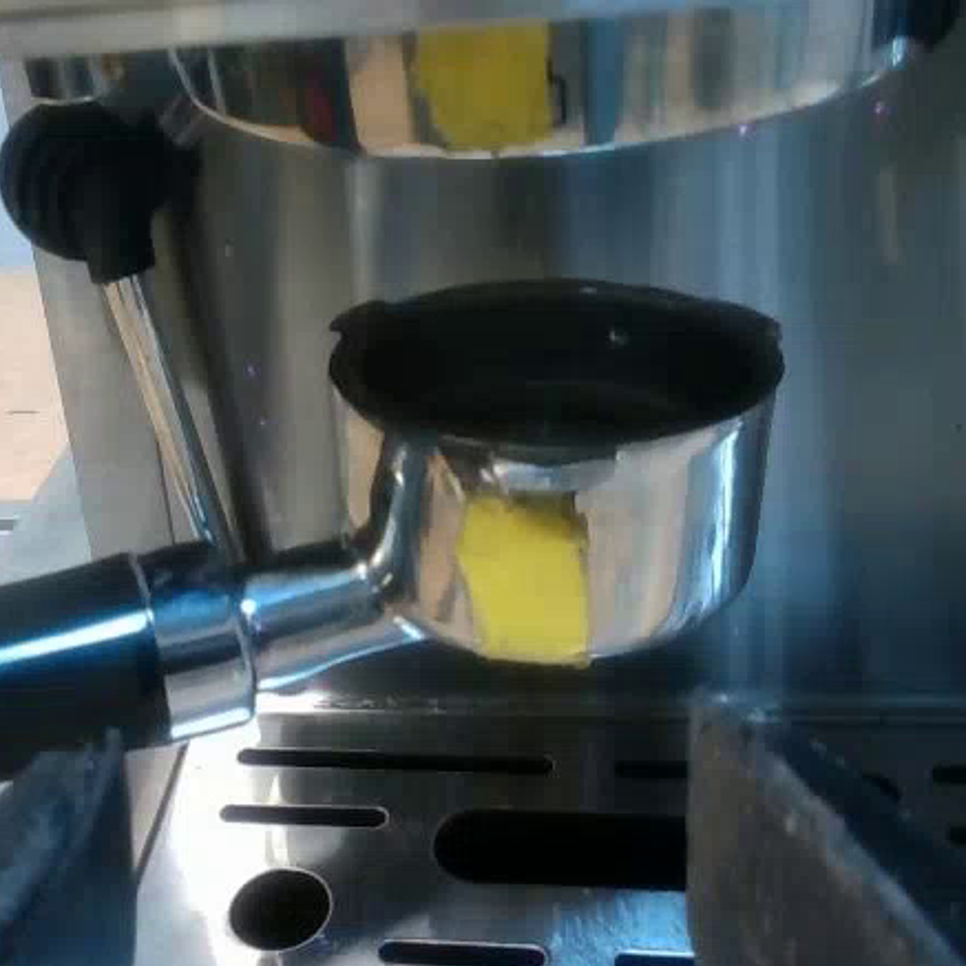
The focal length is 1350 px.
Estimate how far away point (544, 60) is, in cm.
13.1
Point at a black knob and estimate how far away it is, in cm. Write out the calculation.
Position in the image: (80, 177)
Edges: (62, 257), (105, 106)
Apparent size = sqrt((105 - 62)^2 + (257 - 106)^2) = 157 px
Physical size: about 2.7 cm
Distance = focal length * physical size / apparent size = 1350 * 2.7 / 157 = 23.2 cm
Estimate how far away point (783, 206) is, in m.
0.236
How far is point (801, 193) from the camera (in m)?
0.235
